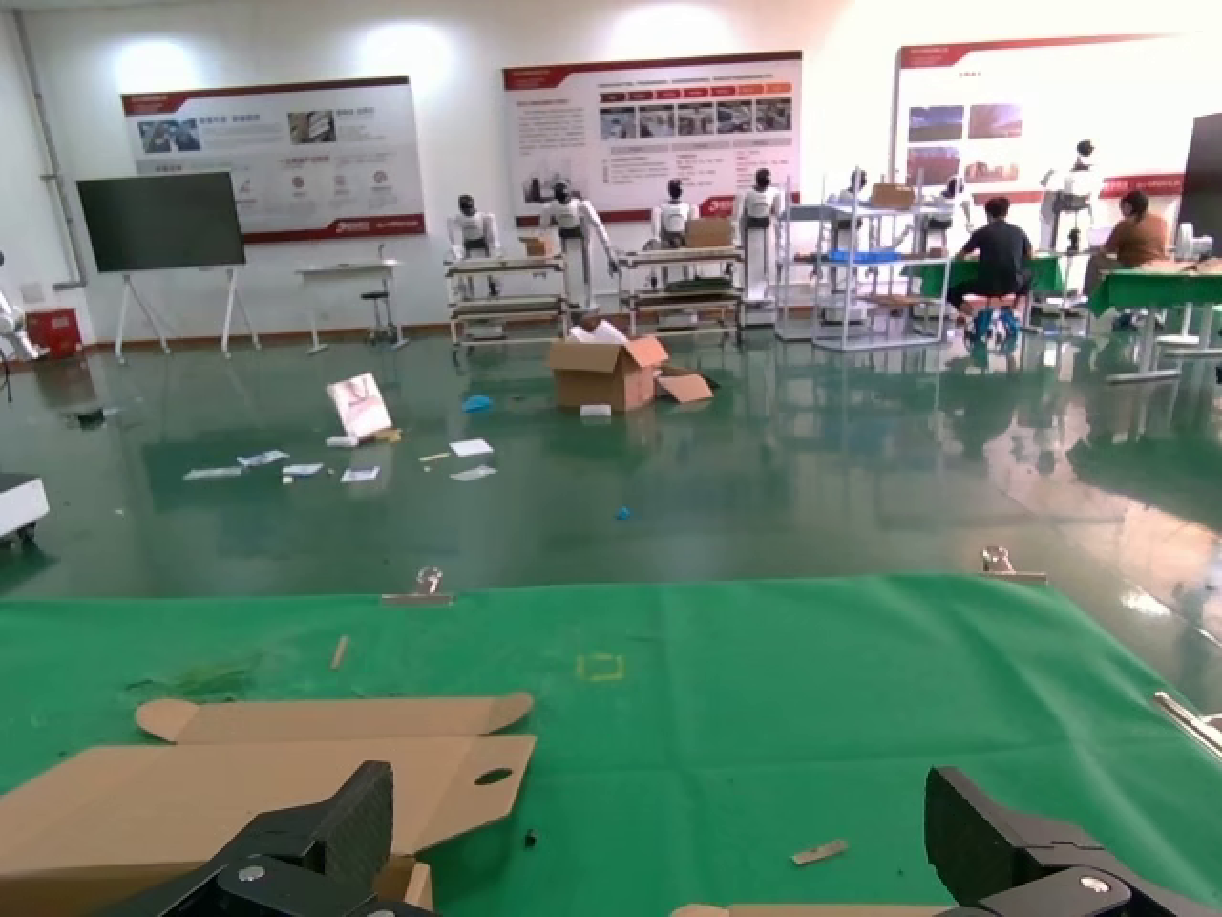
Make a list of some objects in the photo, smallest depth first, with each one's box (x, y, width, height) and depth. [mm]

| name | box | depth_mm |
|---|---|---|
| open brown cardboard box | [0, 693, 535, 224] | 429 |
| metal binder clip | [981, 546, 67, 39] | 778 |
| metal binder clip | [382, 565, 71, 41] | 800 |
| open brown cardboard box | [548, 336, 120, 77] | 4216 |
| white humanoid robot | [1039, 139, 65, 111] | 5933 |
| red box | [27, 309, 55, 50] | 6093 |
| black display screen | [78, 172, 168, 101] | 6132 |
| white wall poster | [122, 76, 302, 167] | 6137 |
| white wall poster | [504, 52, 298, 173] | 6268 |
| metal cart | [617, 246, 126, 90] | 6354 |
| white humanoid robot | [447, 195, 55, 103] | 6388 |
| white humanoid robot | [538, 181, 81, 130] | 6440 |
| white humanoid robot | [649, 180, 50, 107] | 6470 |
| metal cart | [445, 256, 124, 97] | 6524 |
| white humanoid robot | [731, 168, 52, 141] | 6551 |
| black stool | [361, 288, 36, 58] | 6764 |

